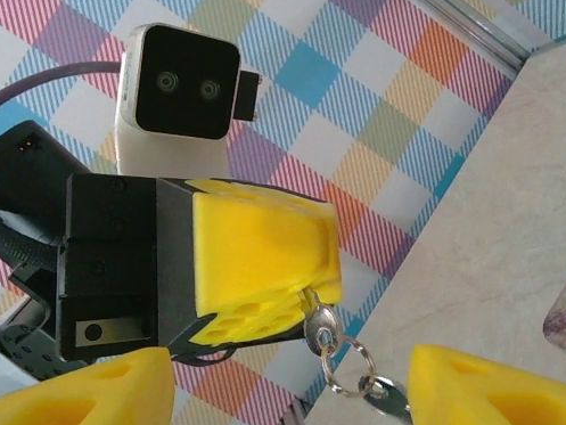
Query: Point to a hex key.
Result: Hex key not found.
Query: Is the point at 457,320 less than 0.7 m from the camera?
Result: Yes.
Query: The point at 149,27 is how far from the camera?
Result: Around 0.162 m.
